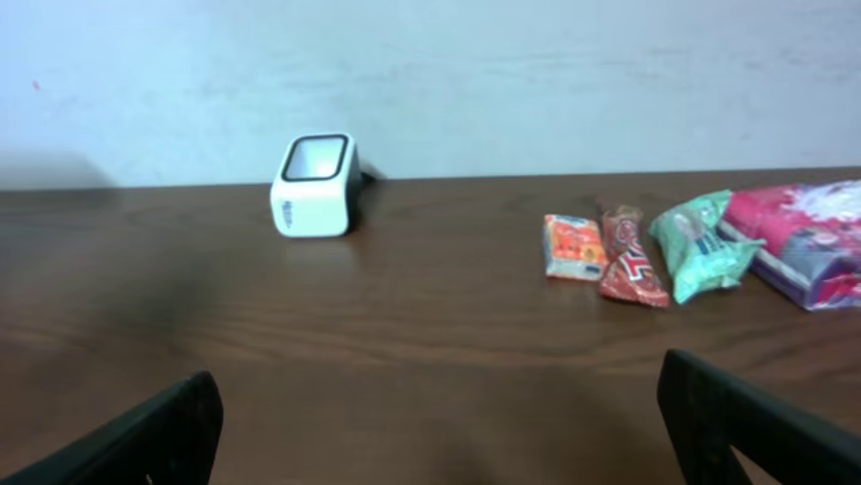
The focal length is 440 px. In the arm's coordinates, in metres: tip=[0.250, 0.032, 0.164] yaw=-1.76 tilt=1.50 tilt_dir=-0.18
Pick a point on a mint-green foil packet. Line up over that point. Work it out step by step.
Mint-green foil packet: at (701, 245)
Spot straight below the gripper: below the picture
Error right in the picture ≈ 0.219 m
Error up in the picture ≈ 0.253 m
Picture right, in the arm's axes = (cos(yaw), sin(yaw)) = (cos(-1.76), sin(-1.76)) = (-0.188, -0.982)
Picture up, in the arm's axes = (-sin(yaw), cos(yaw)) = (0.982, -0.188)
Move = error right * picture right + error up * picture up = 0.219 * (-0.188, -0.982) + 0.253 * (0.982, -0.188) = (0.207, -0.263) m
Target = tip + move = (0.250, 0.032) + (0.207, -0.263) = (0.457, -0.231) m
Distance to move = sqrt(0.207^2 + (-0.263)^2) = 0.335 m
Lined up already (within 0.02 m)? 0.335 >= 0.02, so no
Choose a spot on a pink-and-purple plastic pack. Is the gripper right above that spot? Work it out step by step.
Pink-and-purple plastic pack: at (807, 243)
Spot straight below the gripper: below the picture
Error right in the picture ≈ 0.279 m
Error up in the picture ≈ 0.222 m
Picture right, in the arm's axes = (cos(yaw), sin(yaw)) = (cos(-1.76), sin(-1.76)) = (-0.188, -0.982)
Picture up, in the arm's axes = (-sin(yaw), cos(yaw)) = (0.982, -0.188)
Move = error right * picture right + error up * picture up = 0.279 * (-0.188, -0.982) + 0.222 * (0.982, -0.188) = (0.166, -0.316) m
Target = tip + move = (0.250, 0.032) + (0.166, -0.316) = (0.416, -0.284) m
Distance to move = sqrt(0.166^2 + (-0.316)^2) = 0.357 m
Lined up (within 0.02 m)? 0.357 >= 0.02, so no
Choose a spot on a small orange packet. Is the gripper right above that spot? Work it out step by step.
Small orange packet: at (575, 248)
Spot straight below the gripper: below the picture
Error right in the picture ≈ 0.122 m
Error up in the picture ≈ 0.277 m
Picture right, in the arm's axes = (cos(yaw), sin(yaw)) = (cos(-1.76), sin(-1.76)) = (-0.188, -0.982)
Picture up, in the arm's axes = (-sin(yaw), cos(yaw)) = (0.982, -0.188)
Move = error right * picture right + error up * picture up = 0.122 * (-0.188, -0.982) + 0.277 * (0.982, -0.188) = (0.249, -0.172) m
Target = tip + move = (0.250, 0.032) + (0.249, -0.172) = (0.499, -0.140) m
Distance to move = sqrt(0.249^2 + (-0.172)^2) = 0.303 m
Lined up (within 0.02 m)? 0.303 >= 0.02, so no
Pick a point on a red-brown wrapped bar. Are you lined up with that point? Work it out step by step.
Red-brown wrapped bar: at (628, 257)
Spot straight below the gripper: below the picture
Error right in the picture ≈ 0.161 m
Error up in the picture ≈ 0.255 m
Picture right, in the arm's axes = (cos(yaw), sin(yaw)) = (cos(-1.76), sin(-1.76)) = (-0.188, -0.982)
Picture up, in the arm's axes = (-sin(yaw), cos(yaw)) = (0.982, -0.188)
Move = error right * picture right + error up * picture up = 0.161 * (-0.188, -0.982) + 0.255 * (0.982, -0.188) = (0.220, -0.206) m
Target = tip + move = (0.250, 0.032) + (0.220, -0.206) = (0.470, -0.174) m
Distance to move = sqrt(0.220^2 + (-0.206)^2) = 0.301 m
Lined up (within 0.02 m)? 0.301 >= 0.02, so no
